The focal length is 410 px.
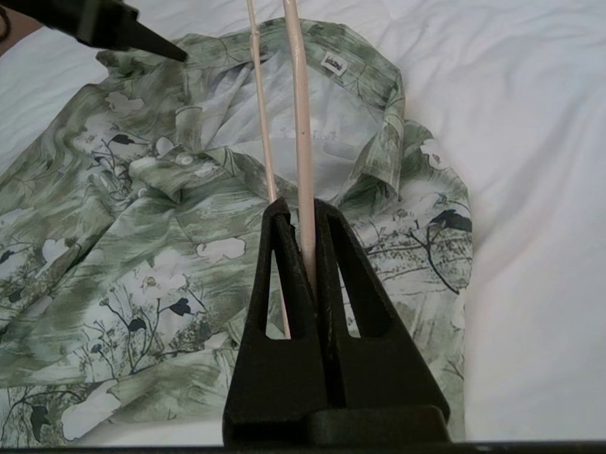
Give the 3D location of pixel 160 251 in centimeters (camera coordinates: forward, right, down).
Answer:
(33.1, -11.9, 2.1)

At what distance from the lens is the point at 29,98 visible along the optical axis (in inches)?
23.38

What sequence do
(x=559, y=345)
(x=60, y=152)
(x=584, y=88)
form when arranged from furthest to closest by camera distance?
1. (x=60, y=152)
2. (x=584, y=88)
3. (x=559, y=345)

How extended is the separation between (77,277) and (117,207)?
78 mm

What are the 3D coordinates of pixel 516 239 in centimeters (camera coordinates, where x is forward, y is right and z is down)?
(27.3, 13.8, 0.8)

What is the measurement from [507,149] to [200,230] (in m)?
0.249

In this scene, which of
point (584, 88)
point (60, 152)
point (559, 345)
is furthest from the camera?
point (60, 152)

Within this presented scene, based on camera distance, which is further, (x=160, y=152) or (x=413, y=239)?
(x=160, y=152)

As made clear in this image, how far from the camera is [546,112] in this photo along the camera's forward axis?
12.64 inches

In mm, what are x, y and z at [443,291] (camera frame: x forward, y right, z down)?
(250, 84, 39)

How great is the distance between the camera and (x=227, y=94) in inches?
17.03

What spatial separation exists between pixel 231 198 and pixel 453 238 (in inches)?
7.41

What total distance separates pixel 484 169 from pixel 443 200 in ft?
0.168

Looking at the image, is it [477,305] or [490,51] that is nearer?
[477,305]

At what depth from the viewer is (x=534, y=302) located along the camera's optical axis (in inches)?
9.83

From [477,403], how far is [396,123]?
0.635 feet

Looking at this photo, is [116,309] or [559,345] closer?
[559,345]

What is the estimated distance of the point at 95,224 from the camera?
1.195ft

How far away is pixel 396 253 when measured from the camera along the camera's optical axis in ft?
0.897

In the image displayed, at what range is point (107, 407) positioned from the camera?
261mm

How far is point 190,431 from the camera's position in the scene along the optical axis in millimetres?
261

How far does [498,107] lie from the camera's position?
0.337 meters

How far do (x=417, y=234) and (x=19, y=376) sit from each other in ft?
1.030
